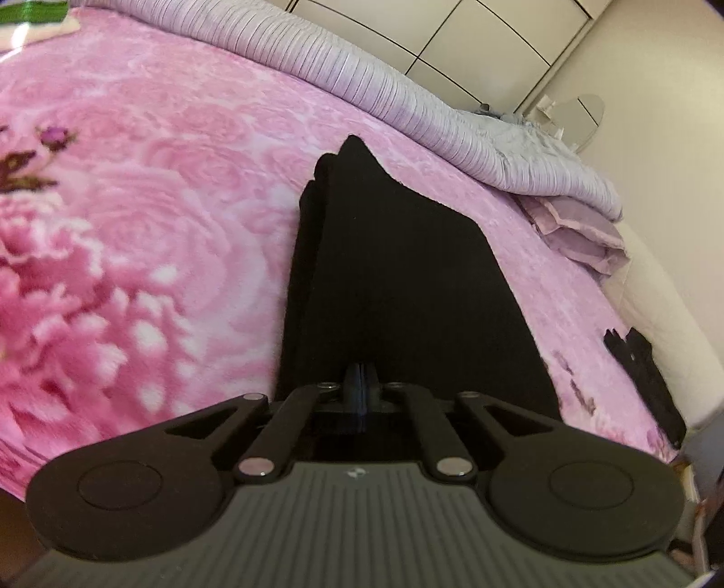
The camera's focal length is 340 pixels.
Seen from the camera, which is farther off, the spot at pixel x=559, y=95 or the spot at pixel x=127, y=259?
the spot at pixel x=559, y=95
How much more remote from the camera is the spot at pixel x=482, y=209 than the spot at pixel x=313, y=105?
15.0 centimeters
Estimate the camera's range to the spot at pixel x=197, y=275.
18.1 centimeters
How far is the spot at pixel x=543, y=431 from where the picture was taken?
7.0 centimeters
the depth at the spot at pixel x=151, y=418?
11.8 centimeters
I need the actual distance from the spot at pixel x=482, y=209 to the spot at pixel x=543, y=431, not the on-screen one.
73.5 centimeters
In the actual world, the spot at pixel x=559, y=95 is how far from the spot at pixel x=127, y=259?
248.4 centimeters
